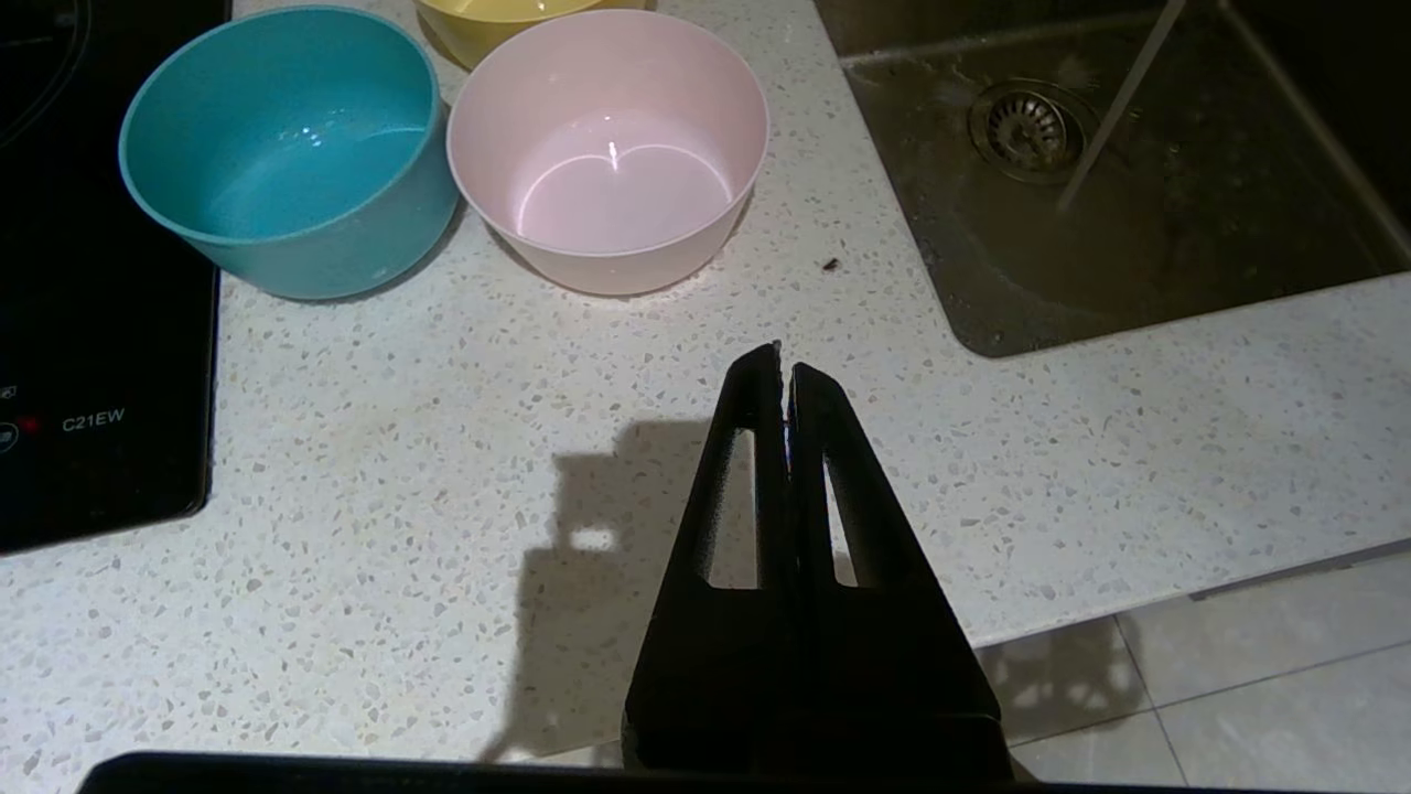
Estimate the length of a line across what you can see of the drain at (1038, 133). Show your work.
Actual size ~ 9.4 cm
Opposite edges: (975, 102), (1079, 154)
Apparent size = sqrt((1079 - 975)**2 + (154 - 102)**2) = 116 px
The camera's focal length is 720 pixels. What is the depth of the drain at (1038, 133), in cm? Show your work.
Depth = focal length * actual size / apparent size = 720 * 9.4 / 116 = 58.3 cm
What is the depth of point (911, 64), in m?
0.606
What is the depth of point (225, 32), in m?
0.275
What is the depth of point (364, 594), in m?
0.237
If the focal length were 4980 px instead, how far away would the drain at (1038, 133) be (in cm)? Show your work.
Depth = focal length * actual size / apparent size = 4980 * 9.4 / 116 = 403.6 cm
